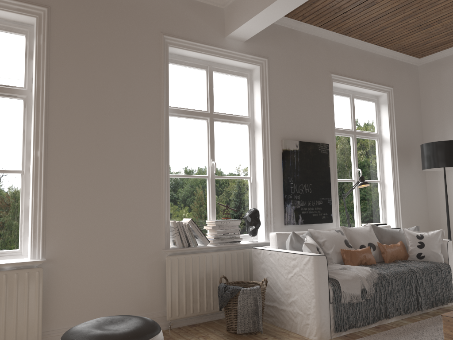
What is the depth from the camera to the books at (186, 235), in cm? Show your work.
Opposite edges: (181, 221), (189, 246)
True size parallel to the image plane ≈ 24.3 cm
Apparent size = √((189 - 181)² + (246 - 221)²) = 26 px
Focal length ≈ 390 px
Distance = focal length × true size / apparent size = 390 × 24.3 / 26 = 364.5 cm
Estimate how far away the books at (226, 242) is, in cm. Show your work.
Opposite edges: (209, 243), (240, 242)
True size parallel to the image plane ≈ 29.5 cm
Apparent size = √((240 - 209)² + (243 - 242)²) = 31 px
Distance = focal length × true size / apparent size = 390 × 29.5 / 31 = 371.1 cm
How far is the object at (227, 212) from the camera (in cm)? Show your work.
Opposite edges: (217, 202), (236, 211)
True size parallel to the image plane ≈ 20.7 cm
Apparent size = √((236 - 217)² + (211 - 202)²) = 21 px
Distance = focal length × true size / apparent size = 390 × 20.7 / 21 = 384.4 cm
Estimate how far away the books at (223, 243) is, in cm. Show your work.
Opposite edges: (209, 244), (240, 243)
True size parallel to the image plane ≈ 29.5 cm
Apparent size = √((240 - 209)² + (244 - 243)²) = 31 px
Distance = focal length × true size / apparent size = 390 × 29.5 / 31 = 371.1 cm
